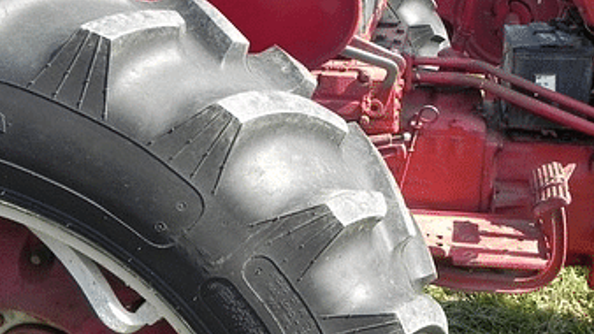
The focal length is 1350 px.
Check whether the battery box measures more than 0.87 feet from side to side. no
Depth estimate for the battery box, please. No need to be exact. 9 feet
